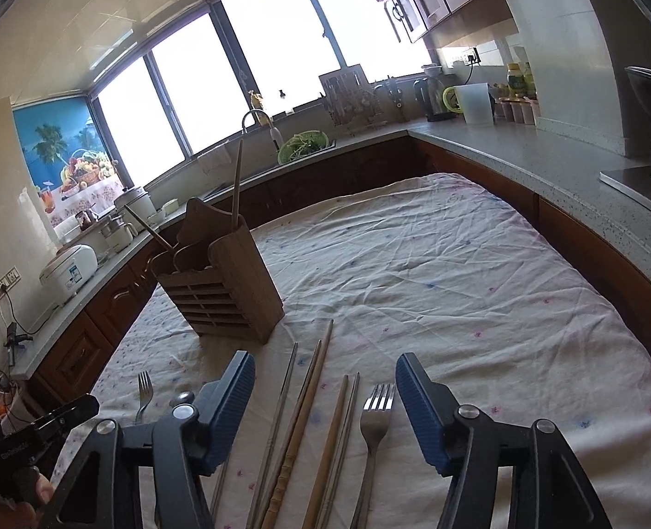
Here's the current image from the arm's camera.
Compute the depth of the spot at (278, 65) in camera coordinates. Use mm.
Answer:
about 1606 mm
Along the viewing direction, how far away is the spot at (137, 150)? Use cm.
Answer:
about 189.4 cm
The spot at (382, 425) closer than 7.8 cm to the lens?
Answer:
no
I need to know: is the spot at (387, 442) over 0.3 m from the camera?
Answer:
no
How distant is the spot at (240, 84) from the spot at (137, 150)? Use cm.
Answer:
about 105.9 cm
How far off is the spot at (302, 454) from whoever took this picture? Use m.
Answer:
about 0.194 m
